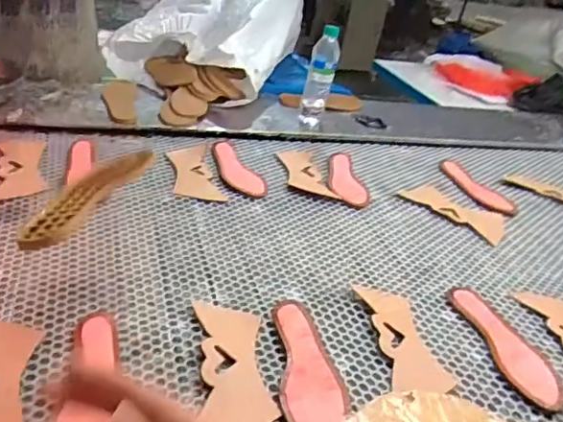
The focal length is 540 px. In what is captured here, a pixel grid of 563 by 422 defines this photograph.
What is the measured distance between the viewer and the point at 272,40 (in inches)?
53.01

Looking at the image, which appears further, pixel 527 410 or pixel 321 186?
pixel 321 186

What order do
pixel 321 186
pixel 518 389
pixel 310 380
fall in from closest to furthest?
pixel 310 380, pixel 518 389, pixel 321 186

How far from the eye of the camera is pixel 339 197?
3.453 ft

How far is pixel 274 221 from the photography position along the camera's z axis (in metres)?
0.94

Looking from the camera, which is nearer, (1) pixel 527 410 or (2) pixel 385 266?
(1) pixel 527 410

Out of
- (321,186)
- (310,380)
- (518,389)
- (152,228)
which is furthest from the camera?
(321,186)

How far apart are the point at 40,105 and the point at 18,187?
0.29 m

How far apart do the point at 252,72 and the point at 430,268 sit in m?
0.63

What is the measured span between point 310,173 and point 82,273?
51.9 cm

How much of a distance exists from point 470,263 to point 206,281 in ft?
1.51

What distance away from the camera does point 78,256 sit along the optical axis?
2.518ft

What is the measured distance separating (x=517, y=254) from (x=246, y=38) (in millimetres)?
769

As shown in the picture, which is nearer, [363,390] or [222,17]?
[363,390]

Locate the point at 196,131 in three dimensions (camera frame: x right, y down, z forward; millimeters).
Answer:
(-185, -171, 1153)

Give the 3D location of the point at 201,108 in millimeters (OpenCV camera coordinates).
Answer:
(-177, -227, 1186)

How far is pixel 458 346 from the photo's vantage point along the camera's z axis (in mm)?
751

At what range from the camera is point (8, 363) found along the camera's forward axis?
0.58 m

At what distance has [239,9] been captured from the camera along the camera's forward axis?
4.456 feet

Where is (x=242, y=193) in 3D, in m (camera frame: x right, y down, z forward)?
(-0.073, -0.033, 0.995)

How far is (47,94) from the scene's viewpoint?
1.15 meters

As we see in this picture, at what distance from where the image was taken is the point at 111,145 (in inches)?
41.68

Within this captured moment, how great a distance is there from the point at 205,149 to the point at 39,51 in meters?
0.45
